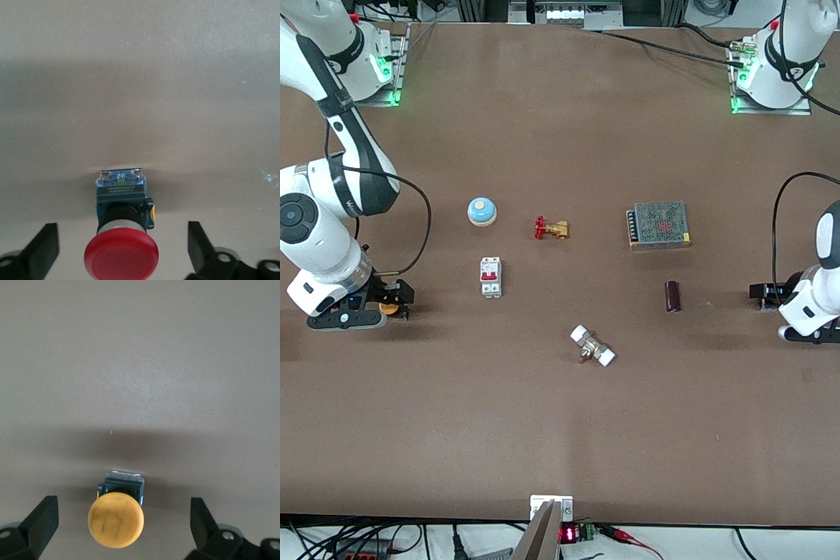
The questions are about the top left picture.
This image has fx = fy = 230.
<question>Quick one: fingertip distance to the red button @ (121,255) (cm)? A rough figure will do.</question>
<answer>It measures 5 cm.</answer>
